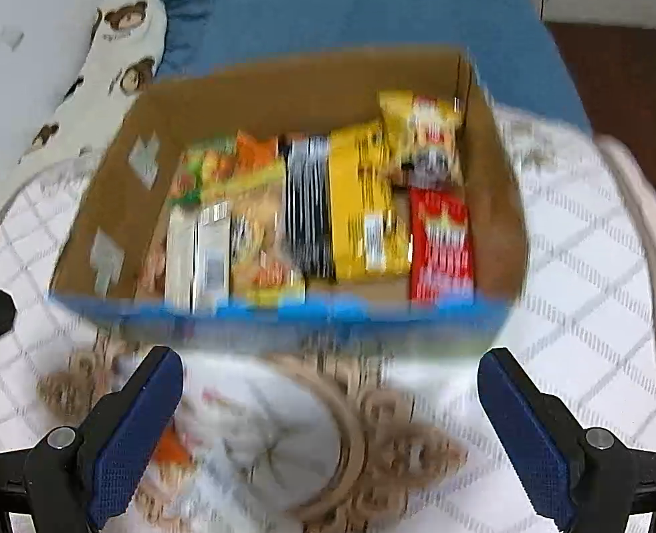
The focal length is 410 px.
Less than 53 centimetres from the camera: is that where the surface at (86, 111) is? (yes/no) no
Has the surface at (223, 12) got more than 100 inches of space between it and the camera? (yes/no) no
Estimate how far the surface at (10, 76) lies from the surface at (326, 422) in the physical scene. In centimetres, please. That's roughly 122.0 centimetres.
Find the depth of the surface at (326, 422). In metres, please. Roughly 0.284 metres.
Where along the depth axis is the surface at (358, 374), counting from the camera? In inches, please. It's 11.5 inches away.
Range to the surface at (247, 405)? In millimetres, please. Roughly 297 millimetres from the viewpoint.
